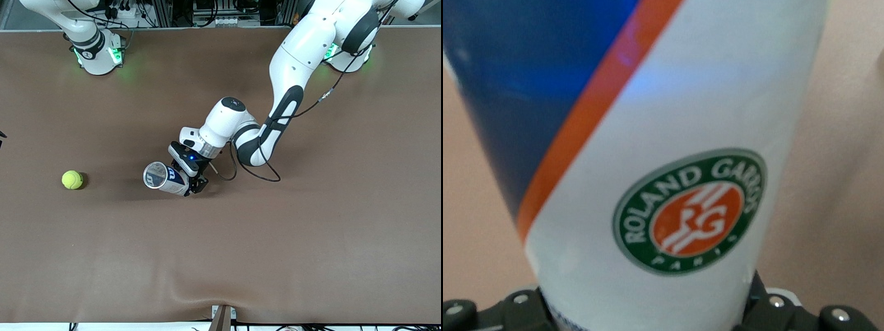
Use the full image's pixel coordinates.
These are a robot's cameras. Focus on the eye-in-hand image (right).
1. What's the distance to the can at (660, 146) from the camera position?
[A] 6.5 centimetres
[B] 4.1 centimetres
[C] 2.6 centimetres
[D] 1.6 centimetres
[A]
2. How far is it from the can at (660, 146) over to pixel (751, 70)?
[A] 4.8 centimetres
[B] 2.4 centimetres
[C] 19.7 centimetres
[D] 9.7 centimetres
[B]
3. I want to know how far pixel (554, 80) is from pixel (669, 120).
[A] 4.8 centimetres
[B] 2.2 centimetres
[B]
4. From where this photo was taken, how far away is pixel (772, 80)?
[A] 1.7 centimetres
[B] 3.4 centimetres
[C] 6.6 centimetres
[C]
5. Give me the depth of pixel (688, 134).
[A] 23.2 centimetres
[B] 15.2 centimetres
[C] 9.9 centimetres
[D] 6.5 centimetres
[D]
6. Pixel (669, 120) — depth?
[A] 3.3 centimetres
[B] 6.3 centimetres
[B]
